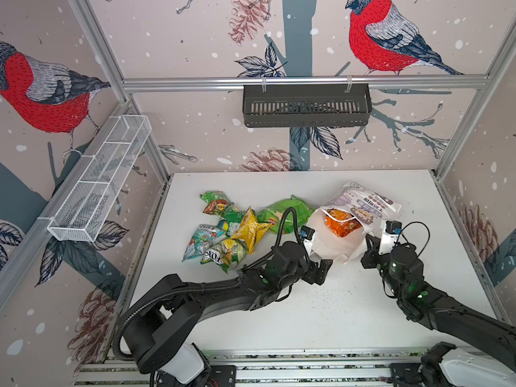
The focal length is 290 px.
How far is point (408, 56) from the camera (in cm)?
90.9
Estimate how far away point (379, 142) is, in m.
1.160
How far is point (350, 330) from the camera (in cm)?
84.0
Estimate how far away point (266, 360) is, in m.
0.796
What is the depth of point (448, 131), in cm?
111.7
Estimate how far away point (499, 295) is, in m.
0.934
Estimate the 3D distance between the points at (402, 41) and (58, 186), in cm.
103.0
